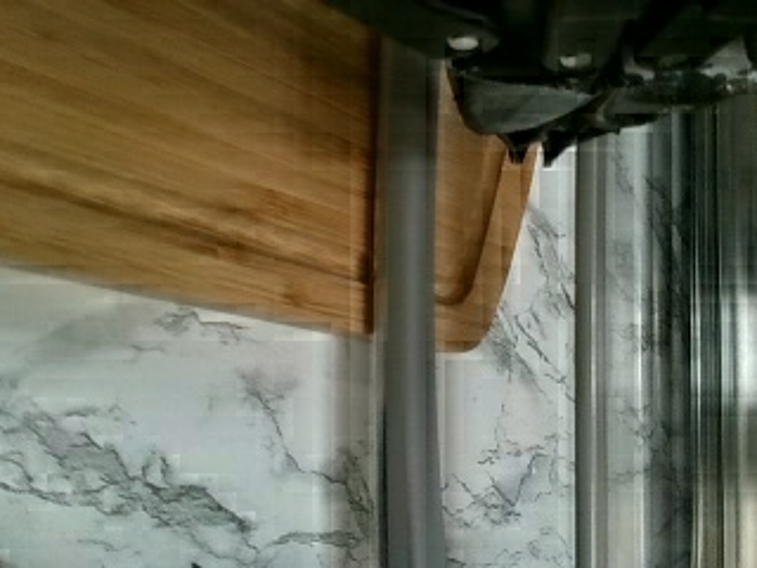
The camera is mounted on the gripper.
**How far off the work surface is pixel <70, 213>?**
Approximately 0.019 metres

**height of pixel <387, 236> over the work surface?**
Approximately 0.030 metres

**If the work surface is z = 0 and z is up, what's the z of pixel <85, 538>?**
Approximately 0.000 metres

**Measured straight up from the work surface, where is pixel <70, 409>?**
Approximately 0.000 metres

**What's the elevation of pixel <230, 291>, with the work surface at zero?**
Approximately 0.019 metres

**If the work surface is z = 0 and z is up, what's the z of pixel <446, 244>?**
Approximately 0.019 metres

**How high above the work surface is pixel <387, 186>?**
Approximately 0.029 metres

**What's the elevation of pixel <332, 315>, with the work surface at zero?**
Approximately 0.020 metres

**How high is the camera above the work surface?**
Approximately 0.189 metres

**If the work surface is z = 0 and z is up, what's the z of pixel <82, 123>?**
Approximately 0.019 metres

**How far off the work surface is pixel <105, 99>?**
Approximately 0.019 metres

